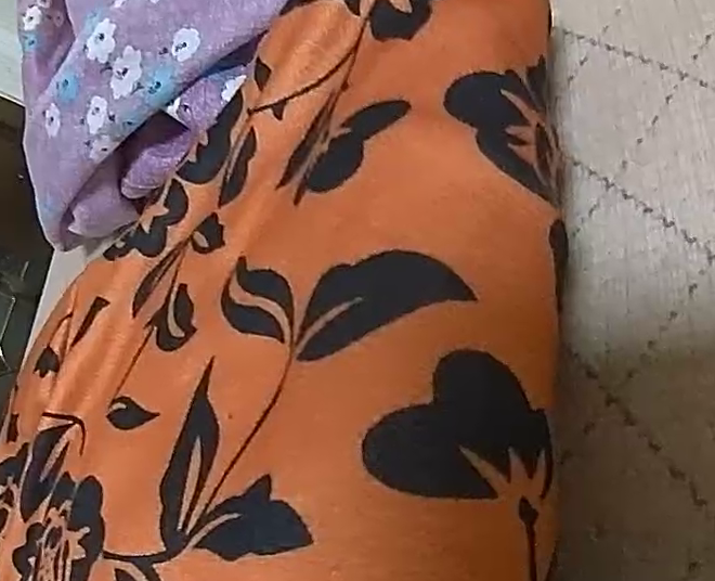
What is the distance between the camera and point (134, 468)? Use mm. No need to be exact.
Its depth is about 135 millimetres.
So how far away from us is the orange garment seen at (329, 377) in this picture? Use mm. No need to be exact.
Approximately 97 millimetres.
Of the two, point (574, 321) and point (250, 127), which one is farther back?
Point (250, 127) is more distant.
